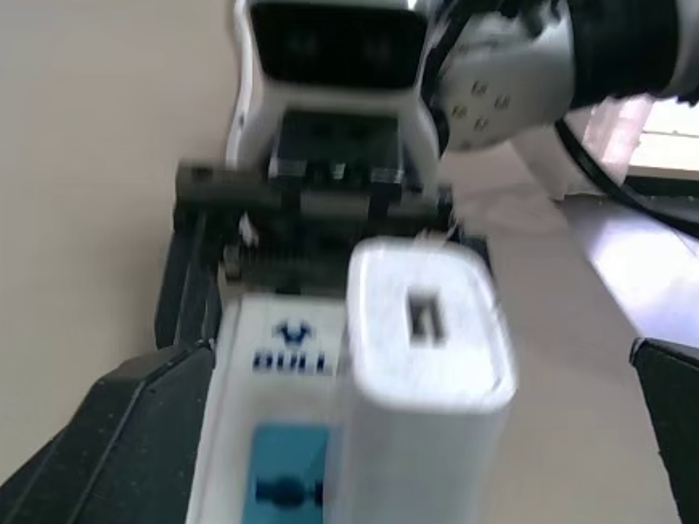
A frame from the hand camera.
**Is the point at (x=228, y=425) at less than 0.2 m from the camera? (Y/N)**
Y

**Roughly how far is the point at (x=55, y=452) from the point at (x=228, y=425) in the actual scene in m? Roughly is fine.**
around 0.07 m

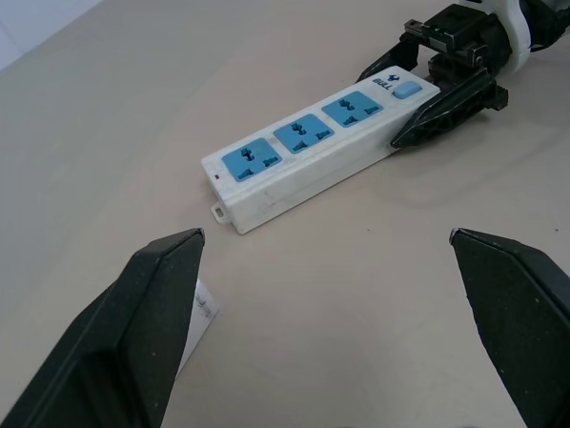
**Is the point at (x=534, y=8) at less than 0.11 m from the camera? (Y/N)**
N

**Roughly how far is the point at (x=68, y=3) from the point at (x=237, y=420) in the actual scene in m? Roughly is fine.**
around 0.73 m

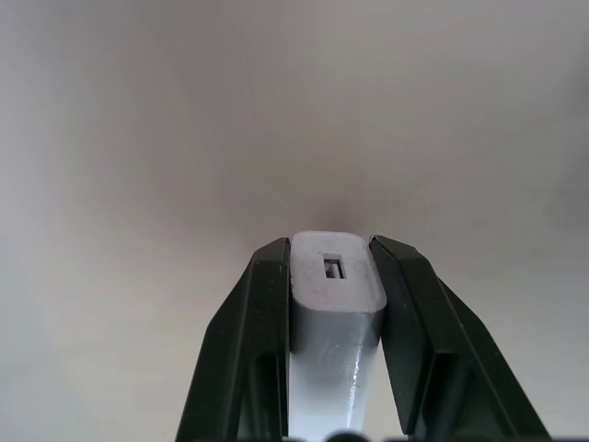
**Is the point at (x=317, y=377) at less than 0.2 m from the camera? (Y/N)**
Y

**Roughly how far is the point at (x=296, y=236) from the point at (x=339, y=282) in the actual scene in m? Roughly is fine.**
around 0.02 m

